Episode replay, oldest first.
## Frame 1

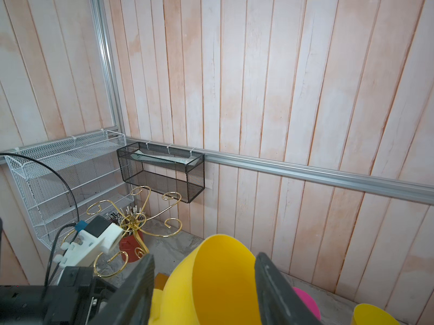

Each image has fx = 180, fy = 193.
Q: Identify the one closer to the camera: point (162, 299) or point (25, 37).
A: Point (162, 299)
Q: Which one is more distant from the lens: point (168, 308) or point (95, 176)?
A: Point (95, 176)
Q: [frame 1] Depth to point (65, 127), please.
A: 632 millimetres
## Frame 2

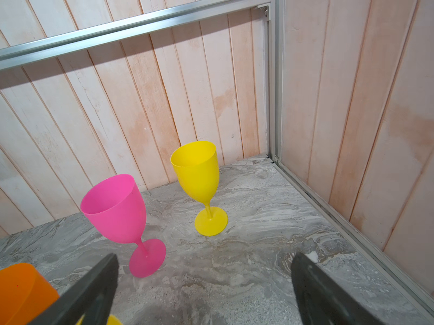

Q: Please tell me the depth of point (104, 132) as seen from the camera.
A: 459 millimetres
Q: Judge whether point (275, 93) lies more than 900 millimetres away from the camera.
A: Nope
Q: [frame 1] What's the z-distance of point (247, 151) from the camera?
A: 624 millimetres
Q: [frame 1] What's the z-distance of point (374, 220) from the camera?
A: 524 millimetres
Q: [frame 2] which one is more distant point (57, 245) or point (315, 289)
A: Point (57, 245)
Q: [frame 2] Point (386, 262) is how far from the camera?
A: 341 millimetres
